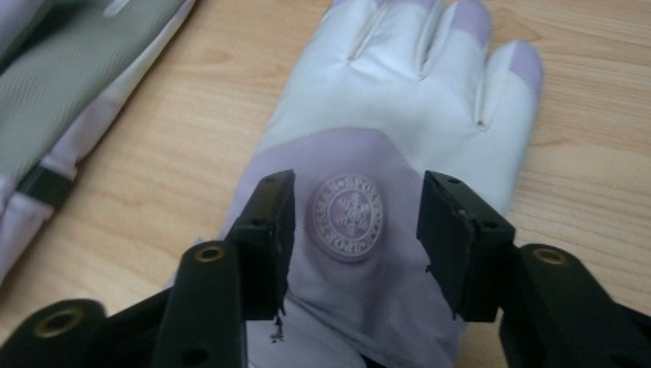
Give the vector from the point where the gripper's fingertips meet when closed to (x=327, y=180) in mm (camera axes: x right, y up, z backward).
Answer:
(-8, 8, -22)

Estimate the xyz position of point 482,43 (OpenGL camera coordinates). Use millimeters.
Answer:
(80, 71, -167)

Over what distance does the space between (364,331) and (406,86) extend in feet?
0.350

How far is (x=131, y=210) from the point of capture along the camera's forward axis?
16.2 cm

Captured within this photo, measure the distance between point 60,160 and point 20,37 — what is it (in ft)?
0.213

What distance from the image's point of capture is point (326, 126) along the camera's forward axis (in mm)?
150

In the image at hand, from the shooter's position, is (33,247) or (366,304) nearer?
(366,304)

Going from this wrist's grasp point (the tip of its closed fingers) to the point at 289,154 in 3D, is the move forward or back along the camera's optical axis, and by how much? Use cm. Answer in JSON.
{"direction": "forward", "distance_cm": 3.5}

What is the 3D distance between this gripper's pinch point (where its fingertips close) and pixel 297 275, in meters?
0.033

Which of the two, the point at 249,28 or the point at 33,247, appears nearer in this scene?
the point at 33,247

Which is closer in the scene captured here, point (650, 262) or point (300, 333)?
point (300, 333)

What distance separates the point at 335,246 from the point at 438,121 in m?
0.070

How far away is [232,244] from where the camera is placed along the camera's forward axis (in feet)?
0.233

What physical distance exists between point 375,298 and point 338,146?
6.3 cm

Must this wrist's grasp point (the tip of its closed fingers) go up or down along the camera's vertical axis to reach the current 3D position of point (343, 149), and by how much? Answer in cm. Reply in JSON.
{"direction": "up", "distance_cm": 2.1}

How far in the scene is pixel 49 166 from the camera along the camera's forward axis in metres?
0.151

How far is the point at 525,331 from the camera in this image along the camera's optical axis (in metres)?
0.061

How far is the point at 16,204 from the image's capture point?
0.143 meters

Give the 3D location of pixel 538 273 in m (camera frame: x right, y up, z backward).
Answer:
(0.040, -0.017, -0.061)

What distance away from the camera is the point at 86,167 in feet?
0.565

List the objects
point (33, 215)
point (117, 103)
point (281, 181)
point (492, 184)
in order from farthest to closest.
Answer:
point (117, 103) → point (33, 215) → point (492, 184) → point (281, 181)

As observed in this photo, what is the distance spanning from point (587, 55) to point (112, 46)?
25.0 cm

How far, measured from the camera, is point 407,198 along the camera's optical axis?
0.427 ft

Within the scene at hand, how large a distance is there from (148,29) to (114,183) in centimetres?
8.5

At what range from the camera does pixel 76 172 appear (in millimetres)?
164

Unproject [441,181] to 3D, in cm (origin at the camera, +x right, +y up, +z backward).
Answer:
(3.2, 0.1, -9.2)

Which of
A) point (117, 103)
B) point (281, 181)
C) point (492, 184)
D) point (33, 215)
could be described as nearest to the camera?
point (281, 181)
